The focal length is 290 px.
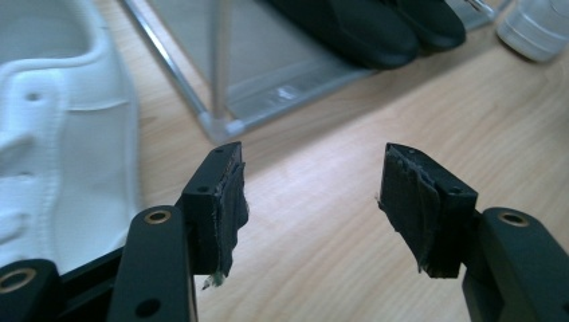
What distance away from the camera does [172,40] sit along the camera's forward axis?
0.271 metres

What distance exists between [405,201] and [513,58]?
0.447 meters

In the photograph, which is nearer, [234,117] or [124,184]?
[124,184]

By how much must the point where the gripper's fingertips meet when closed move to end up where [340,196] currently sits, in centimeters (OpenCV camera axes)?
(3.5, 2.1, 12.2)

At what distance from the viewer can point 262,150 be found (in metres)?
0.240

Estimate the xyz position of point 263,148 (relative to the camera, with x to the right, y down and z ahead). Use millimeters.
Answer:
(-17, -11, 241)

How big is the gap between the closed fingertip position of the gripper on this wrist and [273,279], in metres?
0.108

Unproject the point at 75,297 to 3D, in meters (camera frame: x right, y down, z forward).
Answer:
(-0.044, 0.029, 0.061)

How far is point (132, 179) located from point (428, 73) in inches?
13.03

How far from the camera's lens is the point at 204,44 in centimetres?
27.8

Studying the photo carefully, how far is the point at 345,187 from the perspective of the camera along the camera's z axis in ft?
0.790

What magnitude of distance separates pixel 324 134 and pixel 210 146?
0.100 meters

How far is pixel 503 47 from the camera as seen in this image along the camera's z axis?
411mm

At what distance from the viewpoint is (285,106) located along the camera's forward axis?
26.1cm

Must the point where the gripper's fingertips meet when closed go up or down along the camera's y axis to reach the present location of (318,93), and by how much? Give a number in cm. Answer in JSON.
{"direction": "up", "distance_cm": 7.3}

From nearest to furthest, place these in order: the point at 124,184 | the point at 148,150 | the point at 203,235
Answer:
1. the point at 203,235
2. the point at 124,184
3. the point at 148,150

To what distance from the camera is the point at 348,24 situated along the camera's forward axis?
0.959 ft

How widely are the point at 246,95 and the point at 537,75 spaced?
0.406 metres

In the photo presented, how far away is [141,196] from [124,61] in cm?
12.7

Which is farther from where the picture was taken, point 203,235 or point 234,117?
point 234,117

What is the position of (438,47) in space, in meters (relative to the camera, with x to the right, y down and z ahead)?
(0.170, -0.126, 0.321)

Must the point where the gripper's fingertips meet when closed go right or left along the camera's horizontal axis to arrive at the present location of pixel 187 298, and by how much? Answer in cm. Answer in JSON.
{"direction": "left", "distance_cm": 2.6}

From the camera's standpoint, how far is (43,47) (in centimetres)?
23.9

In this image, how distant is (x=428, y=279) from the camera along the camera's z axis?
21.8 centimetres

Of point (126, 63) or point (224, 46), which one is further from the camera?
point (224, 46)

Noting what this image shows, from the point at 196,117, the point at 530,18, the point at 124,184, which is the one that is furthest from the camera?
the point at 530,18

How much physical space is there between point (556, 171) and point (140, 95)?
0.420m
